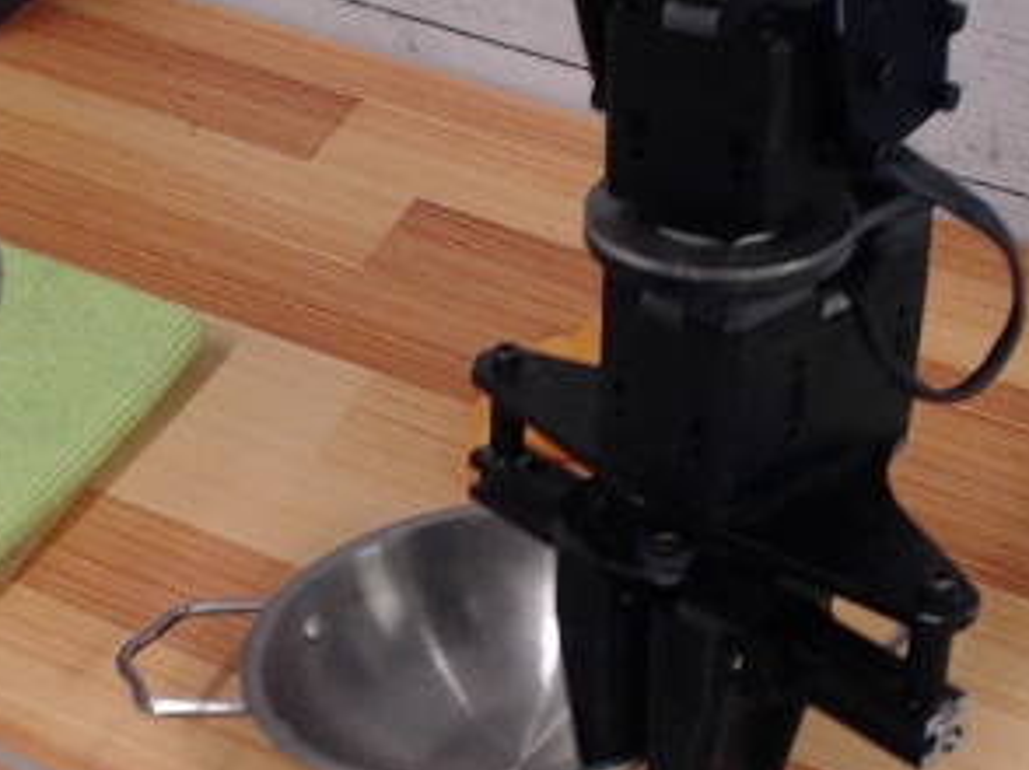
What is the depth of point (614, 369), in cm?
32.7
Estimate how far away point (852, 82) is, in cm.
28.5
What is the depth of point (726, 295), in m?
0.299
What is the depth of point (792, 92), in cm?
28.9
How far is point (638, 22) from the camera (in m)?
0.294
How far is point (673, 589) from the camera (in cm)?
34.6
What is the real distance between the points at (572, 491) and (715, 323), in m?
0.065
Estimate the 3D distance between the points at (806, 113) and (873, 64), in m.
0.012
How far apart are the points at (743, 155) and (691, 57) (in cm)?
1.5
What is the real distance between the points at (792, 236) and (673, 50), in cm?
3.3
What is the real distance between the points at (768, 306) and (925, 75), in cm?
4.0
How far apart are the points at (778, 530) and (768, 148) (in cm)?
6.1
